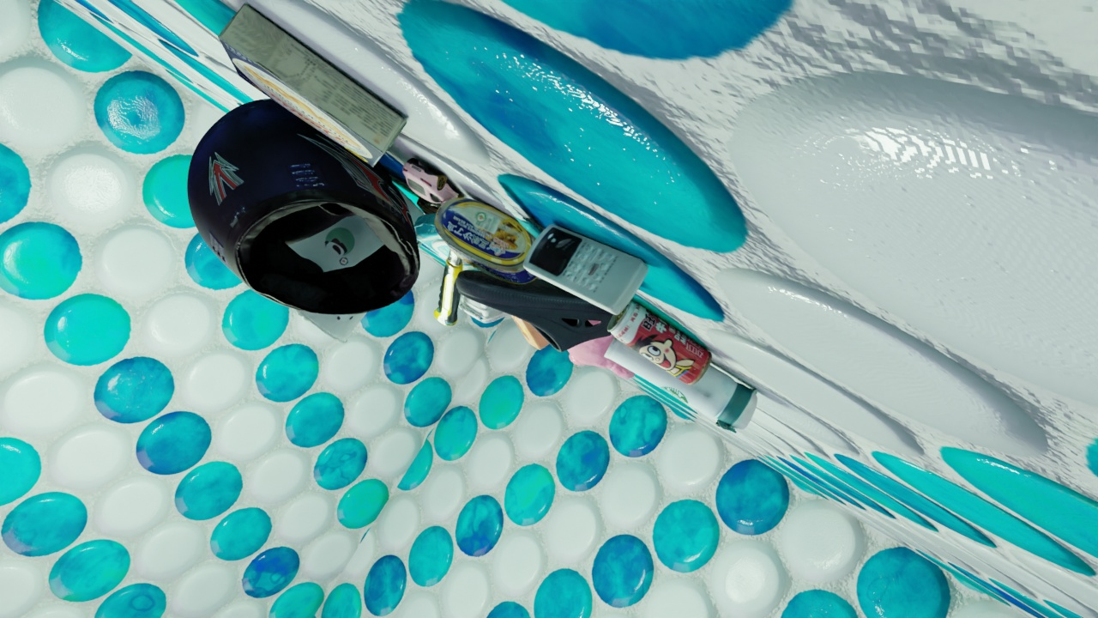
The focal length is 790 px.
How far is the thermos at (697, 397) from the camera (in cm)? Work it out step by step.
Opposite edges: (607, 349), (753, 414)
Physical size across the view ≈ 22.9 cm
Size in the image = sqrt((753 - 607)^2 + (414 - 349)^2) = 160 px
Distance from the camera = focal length * physical size / size in the image = 790 * 22.9 / 160 = 113.1 cm
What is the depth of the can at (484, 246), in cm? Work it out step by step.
Opposite edges: (434, 224), (533, 276)
Physical size across the view ≈ 14.2 cm
Size in the image = sqrt((533 - 434)^2 + (276 - 224)^2) = 112 px
Distance from the camera = focal length * physical size / size in the image = 790 * 14.2 / 112 = 100.2 cm
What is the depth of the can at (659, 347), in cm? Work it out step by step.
Opposite edges: (617, 314), (705, 372)
Physical size across the view ≈ 13.7 cm
Size in the image = sqrt((705 - 617)^2 + (372 - 314)^2) = 105 px
Distance from the camera = focal length * physical size / size in the image = 790 * 13.7 / 105 = 103.1 cm
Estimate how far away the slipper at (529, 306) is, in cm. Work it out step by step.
Opposite edges: (461, 271), (598, 338)
Physical size across the view ≈ 20.5 cm
Size in the image = sqrt((598 - 461)^2 + (338 - 271)^2) = 153 px
Distance from the camera = focal length * physical size / size in the image = 790 * 20.5 / 153 = 105.8 cm
